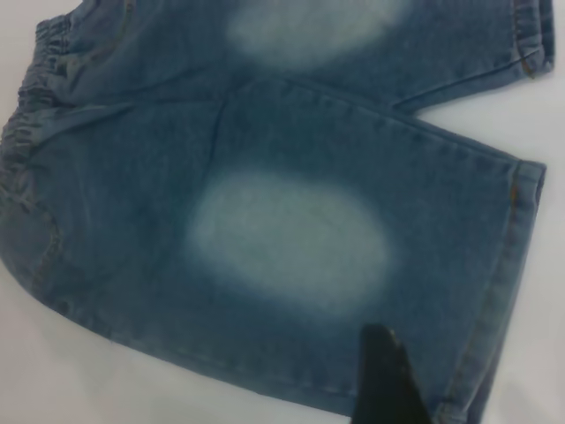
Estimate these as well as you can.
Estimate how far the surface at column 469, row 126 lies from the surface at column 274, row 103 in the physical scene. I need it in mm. approx 154mm
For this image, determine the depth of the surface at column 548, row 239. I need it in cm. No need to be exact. Close to 35cm.
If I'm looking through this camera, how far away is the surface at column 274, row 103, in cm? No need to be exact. 45cm, roughly.
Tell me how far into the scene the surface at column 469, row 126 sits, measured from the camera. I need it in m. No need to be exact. It's 0.39m away.
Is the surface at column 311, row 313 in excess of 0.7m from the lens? Nope
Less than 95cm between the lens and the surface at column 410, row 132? Yep
